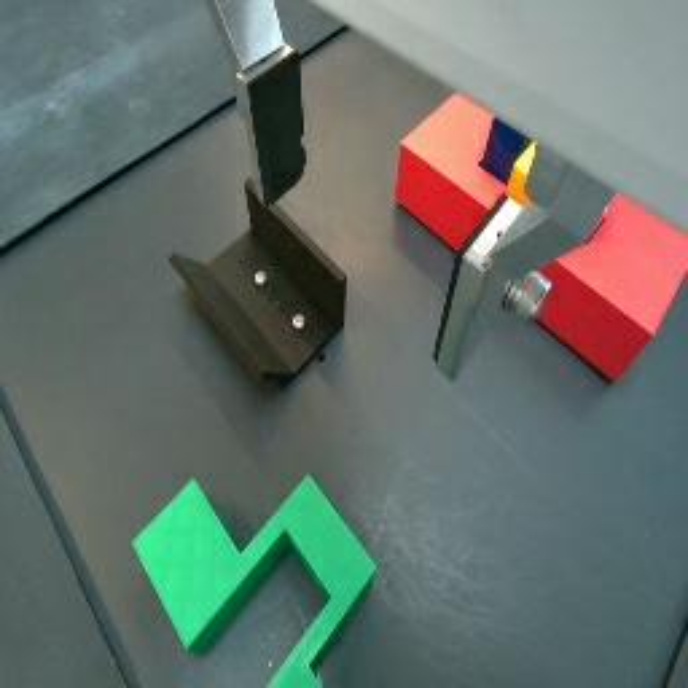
Find the depth of the spot at column 192, row 25.
(A) 46.6 cm
(B) 21.2 cm
A

Find the depth of the spot at column 503, row 366.
(A) 16.9 cm
(B) 34.2 cm
(C) 8.4 cm
B

Find the depth of the spot at column 186, row 425.
(A) 108.4 cm
(B) 58.7 cm
(C) 31.7 cm
C

Find the depth of the spot at column 452, row 124.
(A) 39.3 cm
(B) 59.6 cm
A

